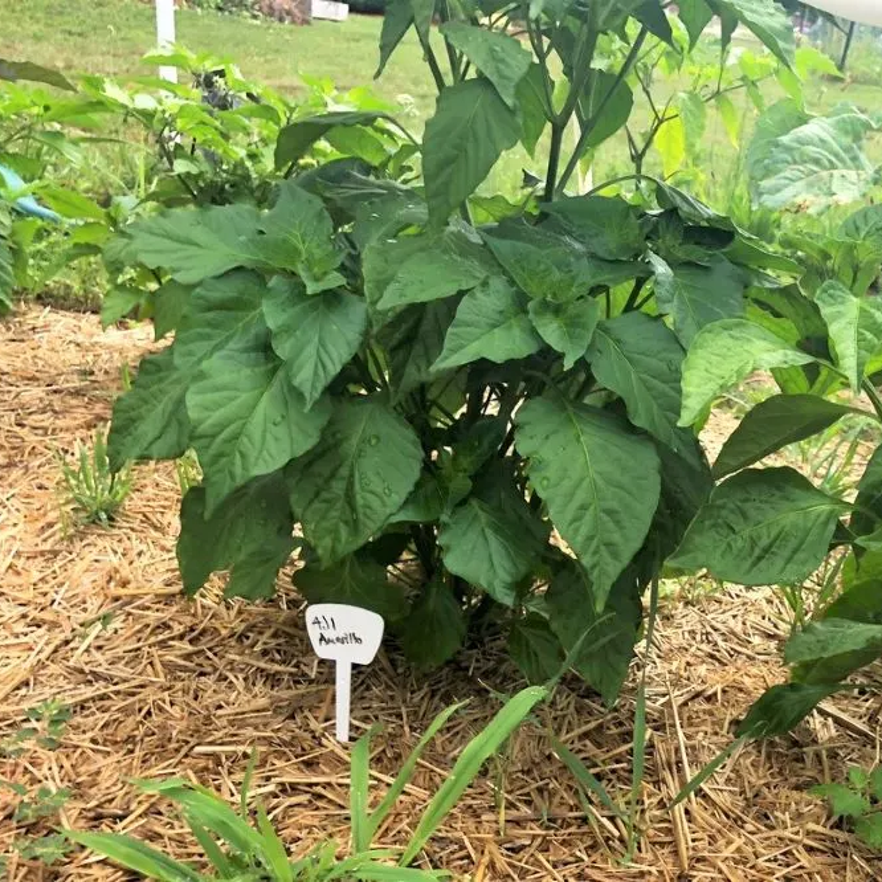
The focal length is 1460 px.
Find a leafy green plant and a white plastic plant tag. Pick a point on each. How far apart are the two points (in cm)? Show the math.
Leafy green plant: pixel (264, 845), depth ≈ 103.5 cm
White plastic plant tag: pixel (343, 648), depth ≈ 118.6 cm
Gap across the image ≈ 12.2 cm
Depth gap = 118.6 − 103.5 = 15.1 cm
Straight-line distance = √(gap across the image² + depth gap²) = √(12.2² + 15.1²) = 19.4 cm
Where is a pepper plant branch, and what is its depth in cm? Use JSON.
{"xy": [601, 109], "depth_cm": 121.8}
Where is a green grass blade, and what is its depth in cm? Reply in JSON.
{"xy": [472, 766], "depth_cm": 107.3}
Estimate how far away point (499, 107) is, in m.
1.094
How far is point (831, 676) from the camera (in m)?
1.248
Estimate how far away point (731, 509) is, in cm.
113.1
